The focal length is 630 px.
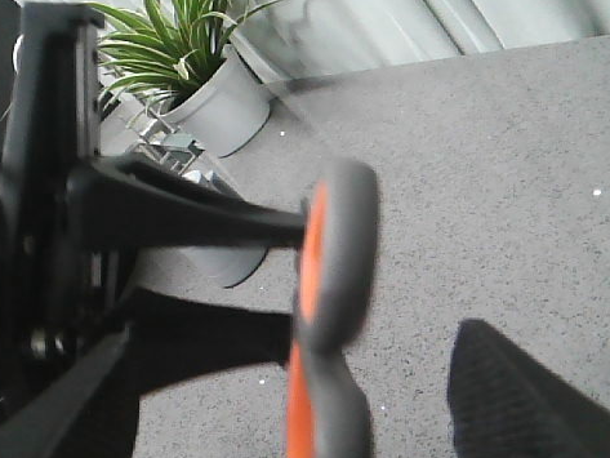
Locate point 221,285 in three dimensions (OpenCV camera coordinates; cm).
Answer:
(-10.6, 7.1, 79.7)

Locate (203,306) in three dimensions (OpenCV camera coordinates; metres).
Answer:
(-0.033, 0.025, 0.208)

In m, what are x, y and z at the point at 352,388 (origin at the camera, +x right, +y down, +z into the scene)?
(0.009, 0.031, 0.124)

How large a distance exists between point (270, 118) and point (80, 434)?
1075mm

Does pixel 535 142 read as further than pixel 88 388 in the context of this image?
Yes

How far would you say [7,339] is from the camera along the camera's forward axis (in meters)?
0.180

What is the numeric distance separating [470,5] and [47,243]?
2.216 ft

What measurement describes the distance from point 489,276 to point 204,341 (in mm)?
349

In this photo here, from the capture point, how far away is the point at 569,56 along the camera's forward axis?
64.6 centimetres

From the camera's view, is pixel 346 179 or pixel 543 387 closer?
pixel 543 387

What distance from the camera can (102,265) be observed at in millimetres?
204

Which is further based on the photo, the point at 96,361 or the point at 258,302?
the point at 258,302

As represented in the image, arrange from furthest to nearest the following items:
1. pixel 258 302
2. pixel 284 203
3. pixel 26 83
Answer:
1. pixel 284 203
2. pixel 258 302
3. pixel 26 83

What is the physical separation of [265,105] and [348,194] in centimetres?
101.0

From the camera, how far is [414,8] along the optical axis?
0.803 m

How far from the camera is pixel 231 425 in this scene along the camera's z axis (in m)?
0.601

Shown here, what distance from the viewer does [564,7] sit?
657 millimetres

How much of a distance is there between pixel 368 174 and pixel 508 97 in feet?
1.901

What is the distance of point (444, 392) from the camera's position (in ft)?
1.512

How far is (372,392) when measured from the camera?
506mm

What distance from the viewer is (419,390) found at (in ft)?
1.564

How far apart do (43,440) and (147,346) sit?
0.409 feet

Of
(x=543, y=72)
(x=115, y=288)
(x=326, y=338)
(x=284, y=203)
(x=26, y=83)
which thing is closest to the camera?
(x=326, y=338)
